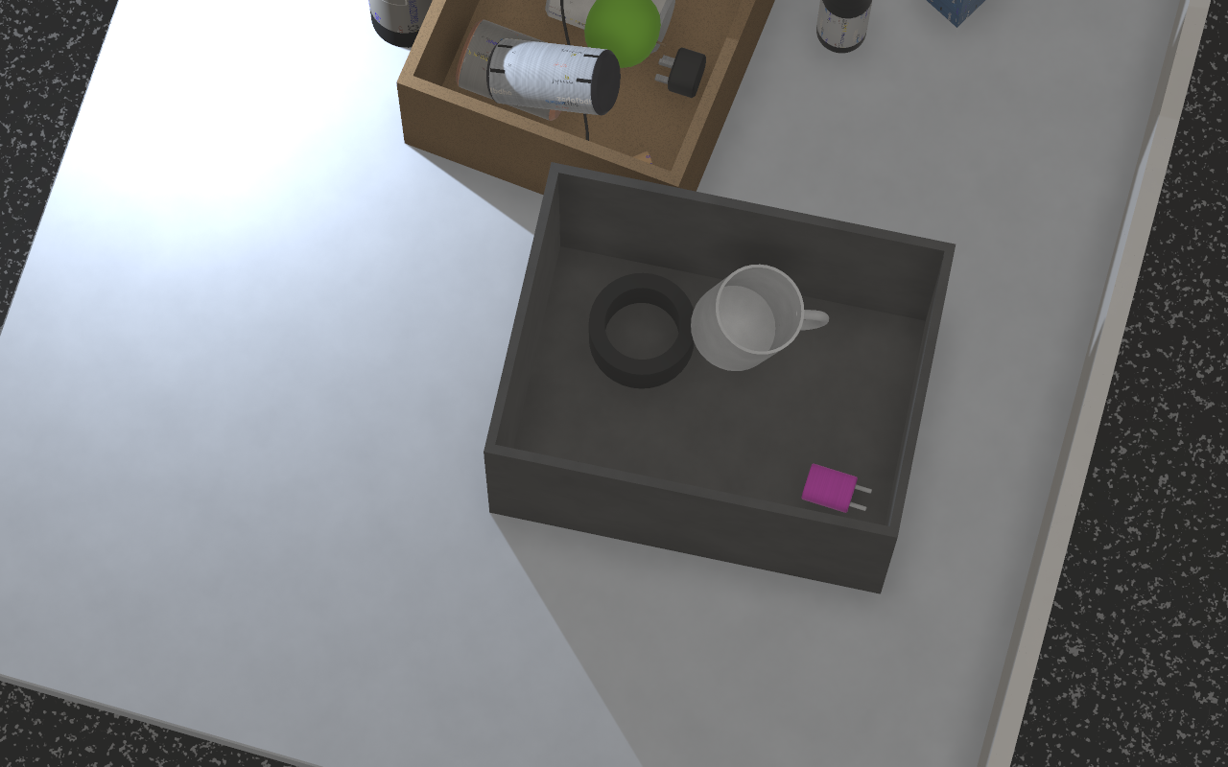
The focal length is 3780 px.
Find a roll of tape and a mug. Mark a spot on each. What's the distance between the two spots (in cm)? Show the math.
Roll of tape: at (633, 294), depth ≈ 382.7 cm
Mug: at (750, 317), depth ≈ 380.6 cm
Gap across the image ≈ 12.0 cm
Depth gap = 382.7 - 380.6 = 2.1 cm
Distance = √(gap across the image² + depth gap²) = √(12.0² + 2.1²) = 12.2 cm
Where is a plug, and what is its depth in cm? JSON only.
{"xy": [832, 488], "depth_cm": 377.2}
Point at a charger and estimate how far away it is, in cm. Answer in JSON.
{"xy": [683, 72], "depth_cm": 388.8}
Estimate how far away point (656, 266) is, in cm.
386.7
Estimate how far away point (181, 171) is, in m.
3.90
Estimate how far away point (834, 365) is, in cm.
383.7
